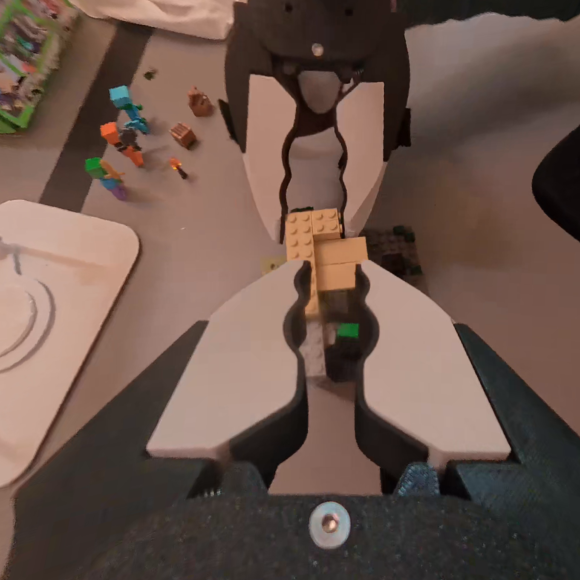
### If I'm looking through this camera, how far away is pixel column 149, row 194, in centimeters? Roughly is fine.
36 cm

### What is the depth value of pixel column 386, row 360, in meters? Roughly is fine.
0.08 m

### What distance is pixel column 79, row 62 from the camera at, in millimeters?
441 mm

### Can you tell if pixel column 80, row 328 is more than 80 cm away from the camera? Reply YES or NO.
NO

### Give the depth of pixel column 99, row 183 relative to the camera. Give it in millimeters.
374 mm

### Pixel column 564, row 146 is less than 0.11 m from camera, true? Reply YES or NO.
NO

